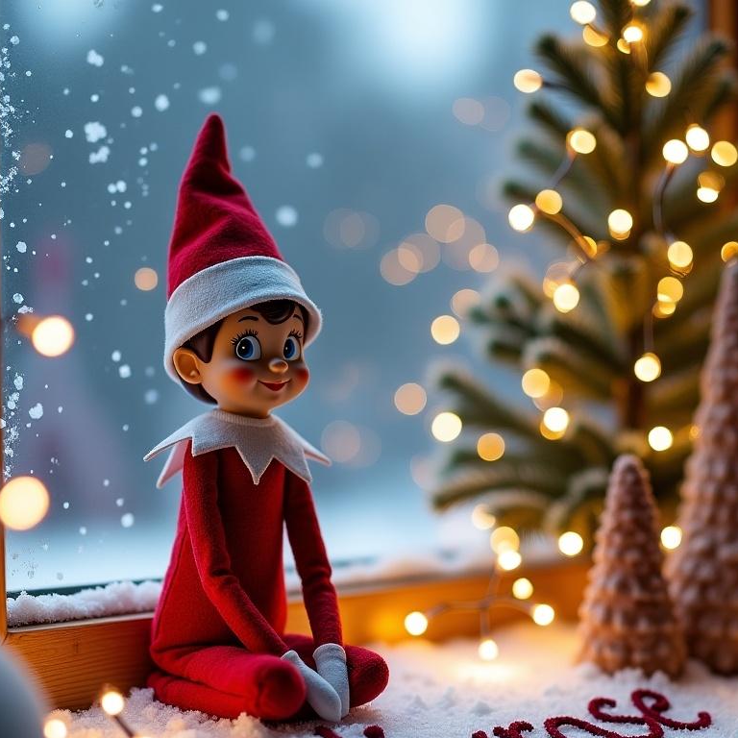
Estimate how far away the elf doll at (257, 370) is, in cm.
46.8
